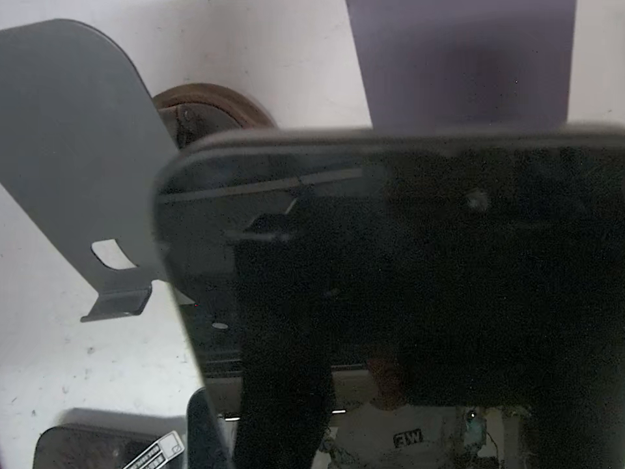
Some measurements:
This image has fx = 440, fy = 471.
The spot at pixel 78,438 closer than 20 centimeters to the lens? No
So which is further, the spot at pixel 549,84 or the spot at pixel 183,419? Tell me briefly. The farther one is the spot at pixel 183,419.
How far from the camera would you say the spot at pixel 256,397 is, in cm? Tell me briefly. Its depth is about 7 centimeters.
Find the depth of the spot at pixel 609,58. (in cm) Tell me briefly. Somewhere near 18 centimeters.
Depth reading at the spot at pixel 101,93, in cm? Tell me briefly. Close to 17 centimeters.
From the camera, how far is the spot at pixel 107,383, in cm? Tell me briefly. 25 centimeters from the camera.
